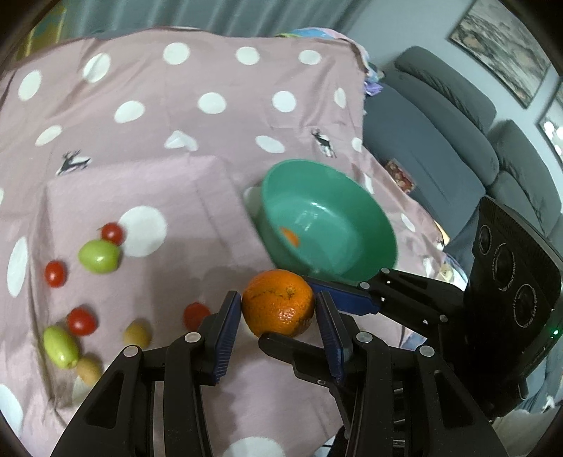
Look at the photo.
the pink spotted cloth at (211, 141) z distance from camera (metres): 0.37
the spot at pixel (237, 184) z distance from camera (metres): 0.32
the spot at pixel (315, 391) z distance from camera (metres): 0.18
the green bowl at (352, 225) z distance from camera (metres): 0.36
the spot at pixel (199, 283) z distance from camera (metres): 0.22
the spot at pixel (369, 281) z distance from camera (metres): 0.14
